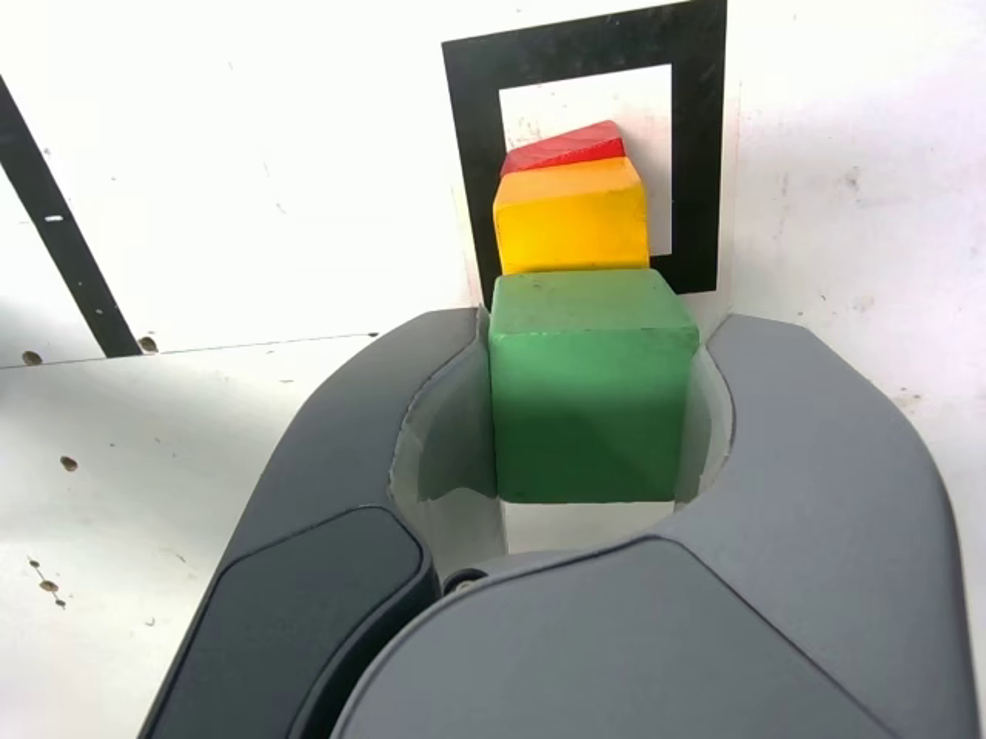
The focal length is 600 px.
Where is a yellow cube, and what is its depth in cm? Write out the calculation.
Pixel: (570, 216)
Opposite edges: (495, 219), (645, 211)
Size in the image = √((645 − 495)² + (219 − 211)²) = 150 px
Actual size ≈ 3.8 cm
Distance = focal length × actual size / size in the image = 600 × 3.8 / 150 = 15.2 cm
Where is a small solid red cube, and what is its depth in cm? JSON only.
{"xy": [593, 142], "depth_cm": 19.1}
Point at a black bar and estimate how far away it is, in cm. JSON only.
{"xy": [36, 185], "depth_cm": 25.0}
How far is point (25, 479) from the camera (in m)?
0.34
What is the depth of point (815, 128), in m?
0.22
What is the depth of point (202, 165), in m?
0.24
